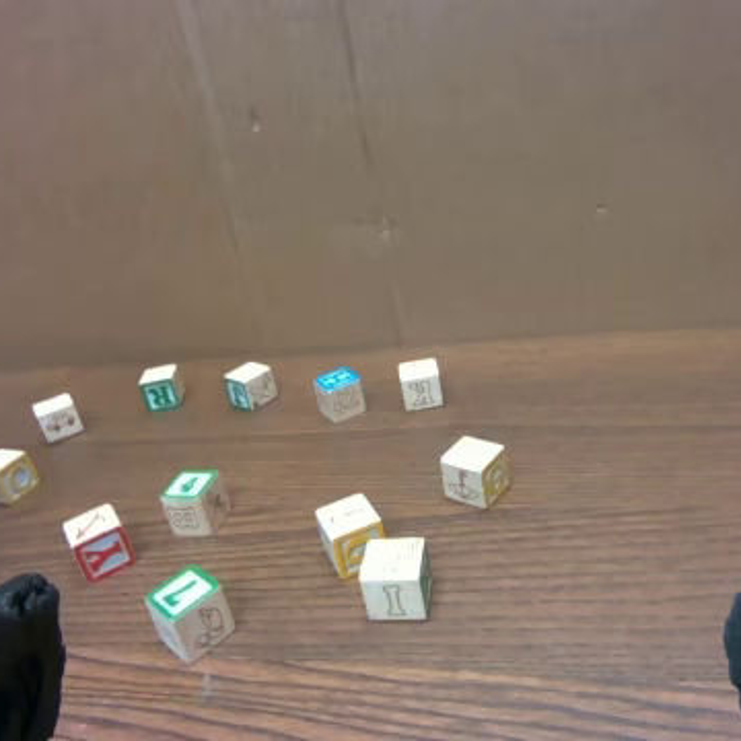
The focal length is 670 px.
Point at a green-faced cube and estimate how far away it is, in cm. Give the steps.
Pixel: (190, 604)
Edge pixels: (168, 582), (214, 645)
Span in the image = sqrt((214 - 168)^2 + (645 - 582)^2) = 78 px
Actual span ≈ 4.0 cm
Depth = focal length * actual span / span in the image = 670 * 4.0 / 78 = 34.4 cm
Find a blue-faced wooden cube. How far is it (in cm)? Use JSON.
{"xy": [340, 398], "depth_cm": 52.8}
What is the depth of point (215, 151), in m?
0.614
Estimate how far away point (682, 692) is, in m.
0.277
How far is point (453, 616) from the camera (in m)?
0.335
